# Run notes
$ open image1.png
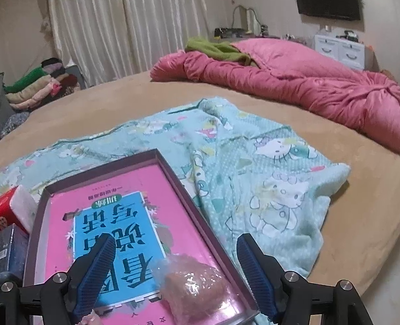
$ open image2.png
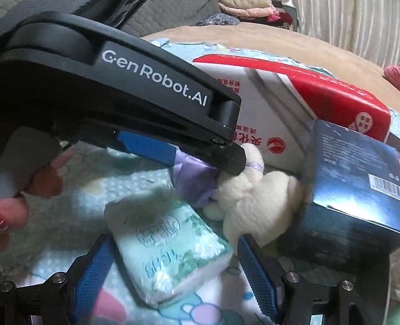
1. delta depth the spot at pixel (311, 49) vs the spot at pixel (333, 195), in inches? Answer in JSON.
{"value_in": 24.0}
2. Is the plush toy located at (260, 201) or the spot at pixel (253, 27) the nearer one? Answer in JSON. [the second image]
{"value": "plush toy located at (260, 201)"}
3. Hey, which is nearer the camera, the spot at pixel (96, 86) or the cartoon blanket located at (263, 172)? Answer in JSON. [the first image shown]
{"value": "cartoon blanket located at (263, 172)"}
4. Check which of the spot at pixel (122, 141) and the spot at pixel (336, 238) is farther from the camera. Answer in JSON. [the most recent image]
{"value": "spot at pixel (122, 141)"}
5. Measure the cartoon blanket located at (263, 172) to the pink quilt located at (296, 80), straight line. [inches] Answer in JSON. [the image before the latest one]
{"value_in": 16.4}
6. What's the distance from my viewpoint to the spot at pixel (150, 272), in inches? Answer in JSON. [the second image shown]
{"value_in": 3.2}
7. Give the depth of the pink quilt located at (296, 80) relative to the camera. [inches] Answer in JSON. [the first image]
{"value_in": 21.5}
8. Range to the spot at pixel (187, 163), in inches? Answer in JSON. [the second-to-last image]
{"value_in": 13.8}
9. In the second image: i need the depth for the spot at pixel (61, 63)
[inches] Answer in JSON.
{"value_in": 1.3}
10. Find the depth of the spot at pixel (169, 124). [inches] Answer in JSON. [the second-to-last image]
{"value_in": 20.1}
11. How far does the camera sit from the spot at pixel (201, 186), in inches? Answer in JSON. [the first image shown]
{"value_in": 10.6}
